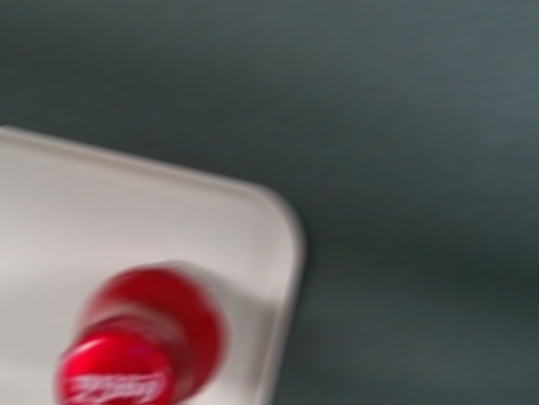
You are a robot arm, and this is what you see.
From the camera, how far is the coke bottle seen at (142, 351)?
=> 0.133 m
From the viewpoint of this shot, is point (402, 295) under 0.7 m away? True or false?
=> true
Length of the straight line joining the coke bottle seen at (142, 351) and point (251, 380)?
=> 0.190 m
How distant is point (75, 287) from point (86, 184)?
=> 0.055 m
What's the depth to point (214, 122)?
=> 0.323 m
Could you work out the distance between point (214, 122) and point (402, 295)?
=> 0.136 m
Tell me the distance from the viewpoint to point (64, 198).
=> 0.309 m
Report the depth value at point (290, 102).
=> 0.329 m
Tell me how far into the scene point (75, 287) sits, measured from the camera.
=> 0.306 m
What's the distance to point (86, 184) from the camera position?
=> 0.311 m
